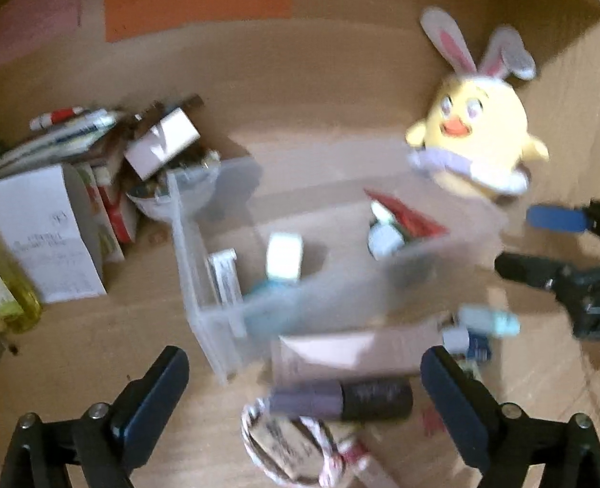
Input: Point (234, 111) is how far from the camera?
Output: 32 centimetres.
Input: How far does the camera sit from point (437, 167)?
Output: 27 centimetres, roughly.
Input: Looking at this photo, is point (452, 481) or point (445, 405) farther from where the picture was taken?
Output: Point (452, 481) is further.
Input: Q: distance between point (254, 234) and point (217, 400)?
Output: Looks like 17 centimetres.
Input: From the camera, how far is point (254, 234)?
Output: Looks like 29 centimetres.
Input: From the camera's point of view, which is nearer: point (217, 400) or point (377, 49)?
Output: That would be point (217, 400).
